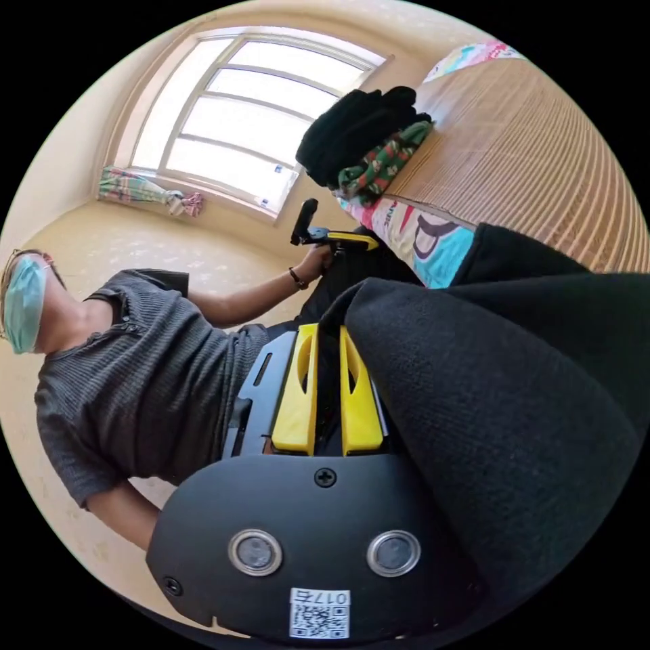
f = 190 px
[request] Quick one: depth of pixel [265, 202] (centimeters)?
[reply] 126.9 cm.
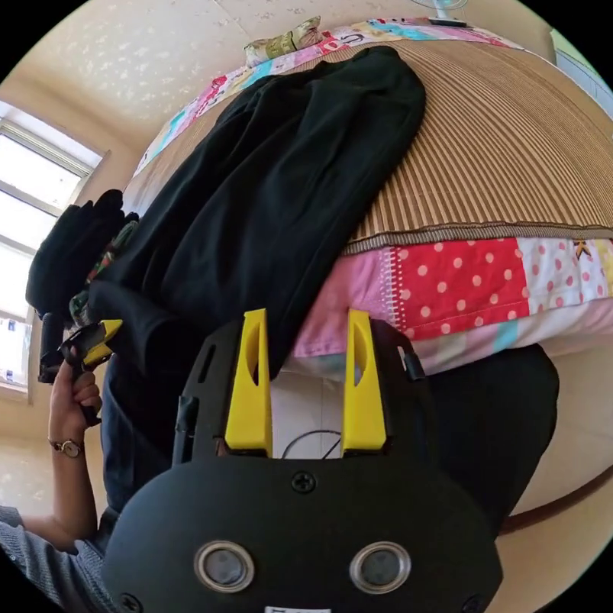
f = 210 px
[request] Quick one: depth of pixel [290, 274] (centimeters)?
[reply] 17.8 cm.
